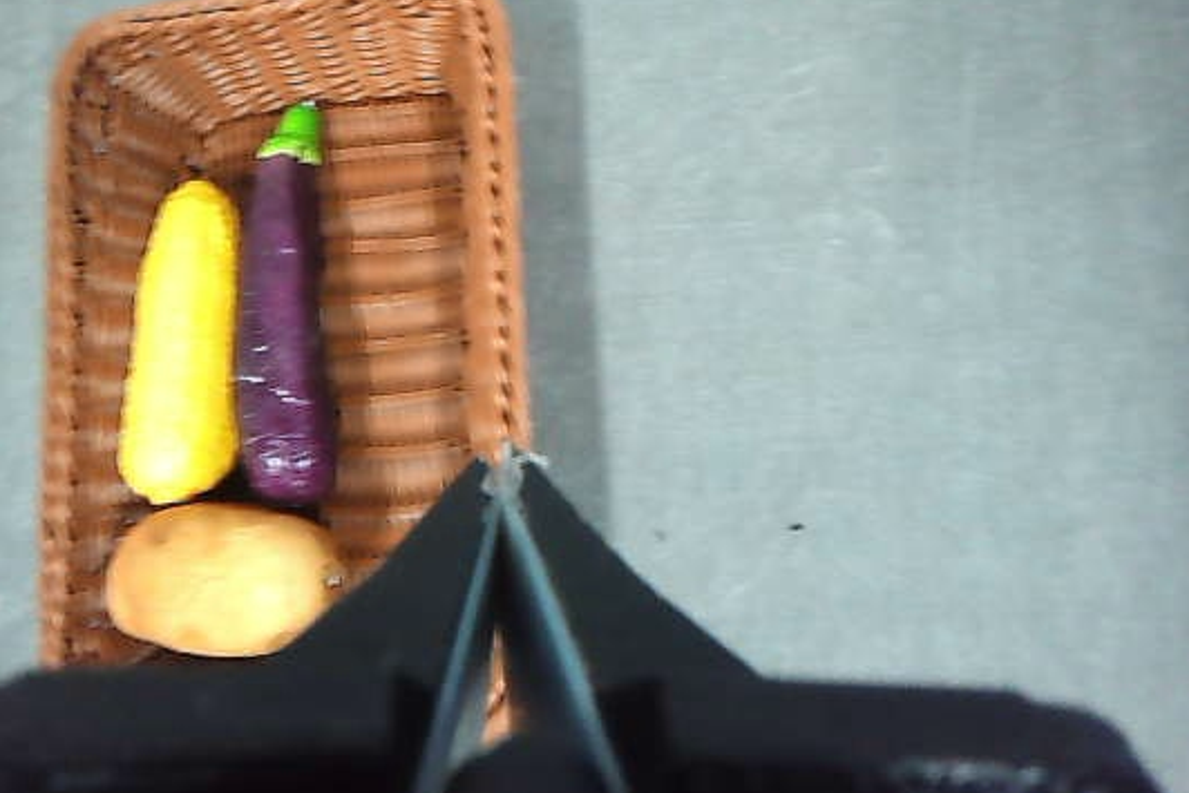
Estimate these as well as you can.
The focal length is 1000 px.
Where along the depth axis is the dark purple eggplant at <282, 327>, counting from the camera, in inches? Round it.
15 inches
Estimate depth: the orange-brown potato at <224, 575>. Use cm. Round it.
36 centimetres
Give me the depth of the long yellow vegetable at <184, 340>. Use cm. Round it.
40 centimetres
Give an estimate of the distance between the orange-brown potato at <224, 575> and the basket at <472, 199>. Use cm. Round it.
17 centimetres
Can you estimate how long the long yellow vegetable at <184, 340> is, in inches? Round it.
5 inches
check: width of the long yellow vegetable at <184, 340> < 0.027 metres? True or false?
False
